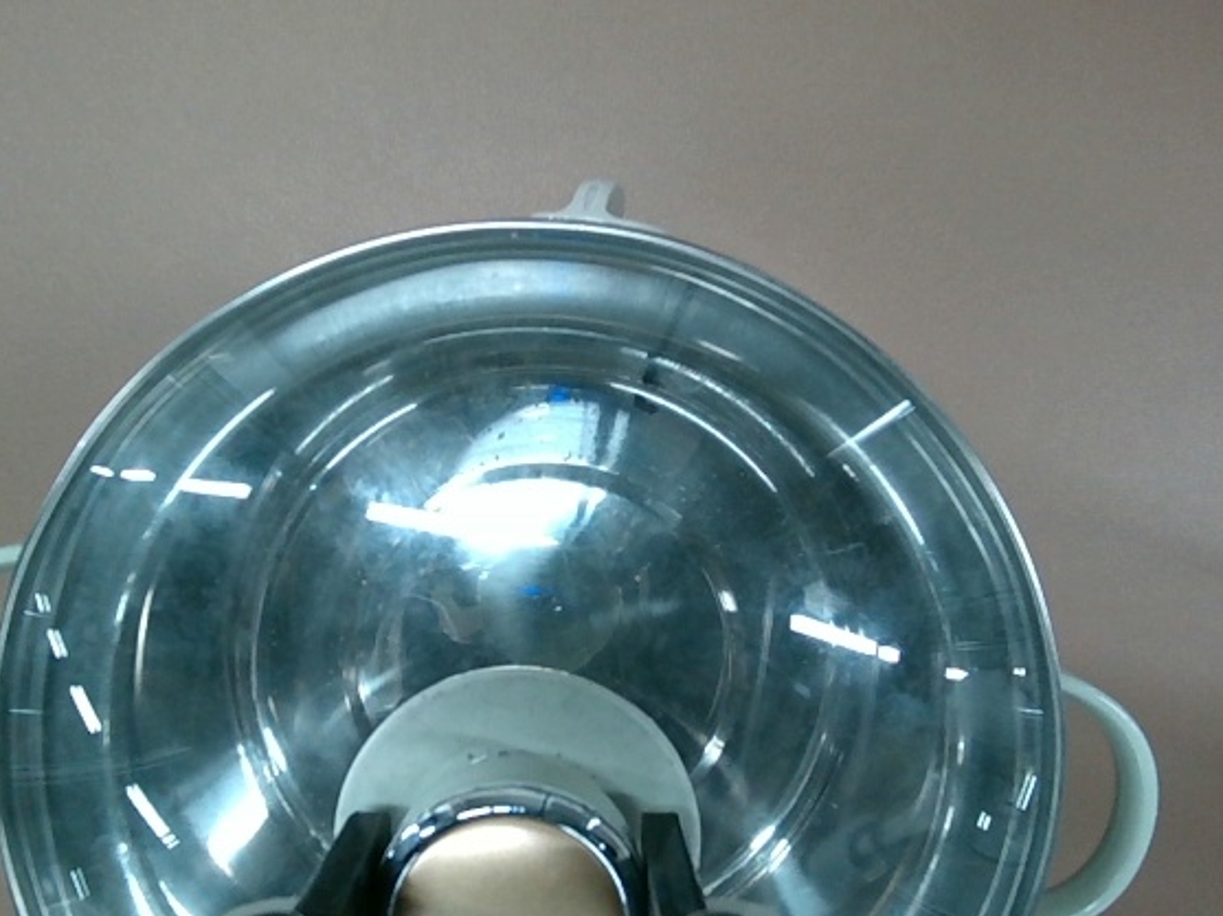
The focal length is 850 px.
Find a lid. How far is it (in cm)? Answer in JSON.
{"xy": [556, 444], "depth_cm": 19.6}
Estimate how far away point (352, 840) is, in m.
0.146
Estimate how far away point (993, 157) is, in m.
0.303
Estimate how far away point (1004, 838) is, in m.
0.188
